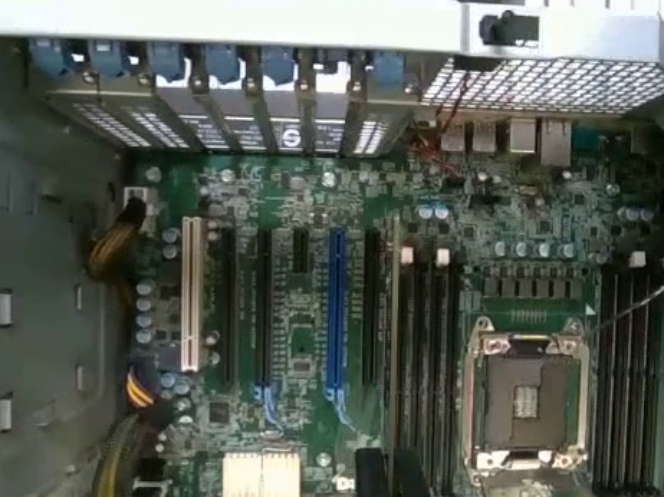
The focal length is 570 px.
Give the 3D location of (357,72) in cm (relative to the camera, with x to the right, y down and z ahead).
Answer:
(1.0, -6.7, 22.2)

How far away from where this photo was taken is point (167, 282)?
326 mm

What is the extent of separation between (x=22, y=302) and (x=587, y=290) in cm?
29.7

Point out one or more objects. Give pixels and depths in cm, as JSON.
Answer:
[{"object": "processor socket", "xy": [526, 401], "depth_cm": 33.0}, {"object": "ram", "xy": [391, 358], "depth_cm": 32.5}]

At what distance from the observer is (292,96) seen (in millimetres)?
227

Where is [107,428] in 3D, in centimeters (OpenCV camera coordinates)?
(-12.1, 9.7, 29.9)

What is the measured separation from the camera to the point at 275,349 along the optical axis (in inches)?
12.92

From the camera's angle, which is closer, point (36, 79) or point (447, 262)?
point (36, 79)

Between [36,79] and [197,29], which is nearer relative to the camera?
[197,29]

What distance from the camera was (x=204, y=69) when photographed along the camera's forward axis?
0.718 feet

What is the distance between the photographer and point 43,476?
0.759 feet

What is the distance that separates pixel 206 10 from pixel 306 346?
20.0 cm

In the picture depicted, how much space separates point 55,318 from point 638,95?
0.286 meters

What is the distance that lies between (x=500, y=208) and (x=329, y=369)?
138 mm

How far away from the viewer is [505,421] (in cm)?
32.9

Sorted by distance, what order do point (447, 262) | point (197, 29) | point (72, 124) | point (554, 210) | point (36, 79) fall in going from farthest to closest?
point (554, 210)
point (447, 262)
point (72, 124)
point (36, 79)
point (197, 29)

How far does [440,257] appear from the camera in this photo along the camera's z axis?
1.031ft

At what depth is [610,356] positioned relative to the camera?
1.091 feet
